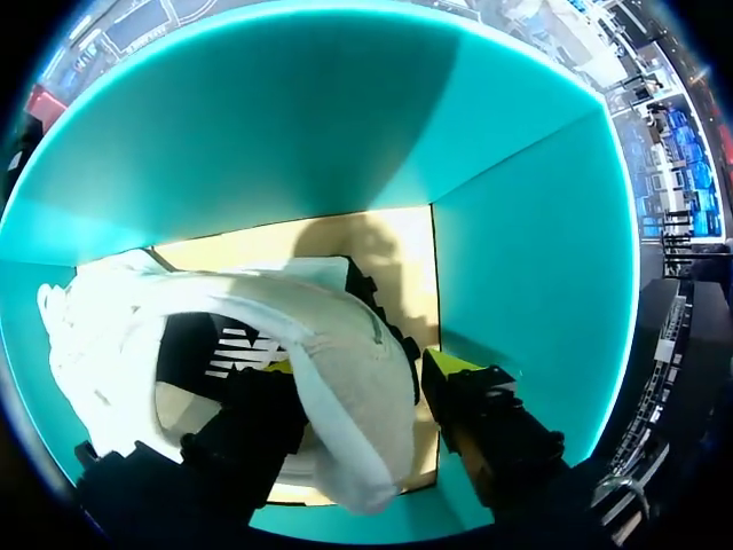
which is deeper pixel [462, 322] or pixel [416, 334]
Answer:
Pixel [416, 334] is more distant.
Depth-wise, which is further back, pixel [518, 195] or pixel [201, 267]?
Answer:
Pixel [201, 267].
For this image, determine the depth of pixel [260, 251]. I need it in inches.
Answer:
About 5.6 inches from the camera.
Based on this photo, what's the distance between pixel [315, 160] and pixel [201, 267]? I need it in inches.
Answer:
About 4.8 inches apart.
Need to know if pixel [173, 253] is further from the camera than pixel [315, 160]. (Y/N)
Answer:
Y
